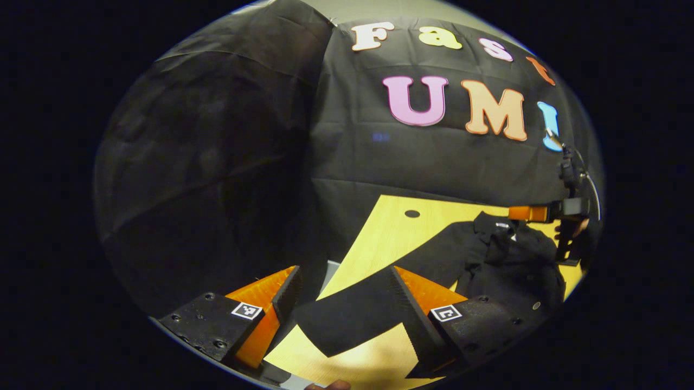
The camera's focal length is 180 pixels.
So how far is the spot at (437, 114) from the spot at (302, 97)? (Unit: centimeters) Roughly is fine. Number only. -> 61
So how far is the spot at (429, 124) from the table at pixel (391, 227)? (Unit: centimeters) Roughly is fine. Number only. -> 55
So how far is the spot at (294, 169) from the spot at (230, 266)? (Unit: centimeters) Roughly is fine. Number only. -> 51
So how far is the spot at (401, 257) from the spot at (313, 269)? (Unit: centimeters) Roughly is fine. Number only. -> 81
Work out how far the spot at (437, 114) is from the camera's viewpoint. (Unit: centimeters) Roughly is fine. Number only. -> 60
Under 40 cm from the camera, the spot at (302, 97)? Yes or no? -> no
